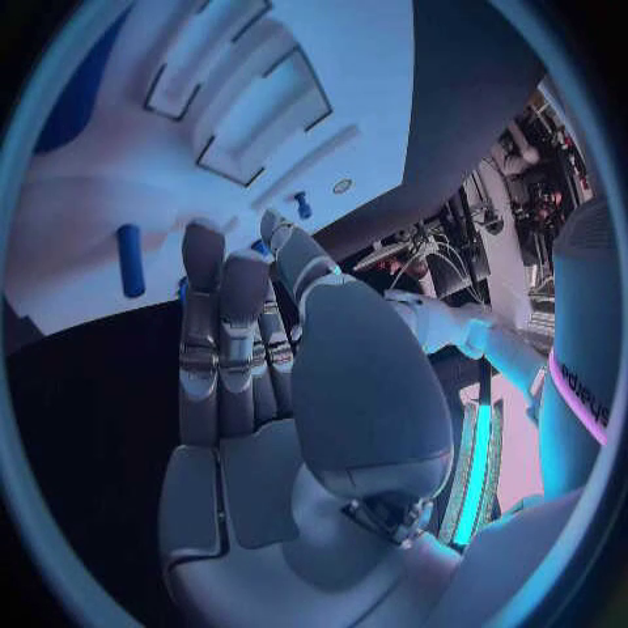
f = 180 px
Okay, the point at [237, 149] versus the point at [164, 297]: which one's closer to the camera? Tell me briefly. The point at [237, 149] is closest.
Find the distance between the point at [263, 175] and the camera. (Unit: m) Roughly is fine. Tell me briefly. Approximately 0.12 metres.
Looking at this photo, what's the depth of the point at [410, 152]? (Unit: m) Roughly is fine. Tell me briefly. It's 0.15 metres away.
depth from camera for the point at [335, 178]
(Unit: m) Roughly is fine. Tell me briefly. The depth is 0.16 metres.
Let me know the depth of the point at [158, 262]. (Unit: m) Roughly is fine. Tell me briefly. I'd estimate 0.14 metres.
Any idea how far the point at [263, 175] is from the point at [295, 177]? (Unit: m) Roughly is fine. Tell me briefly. Close to 0.03 metres.
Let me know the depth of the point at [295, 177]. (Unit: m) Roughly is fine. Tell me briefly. 0.14 metres, roughly.
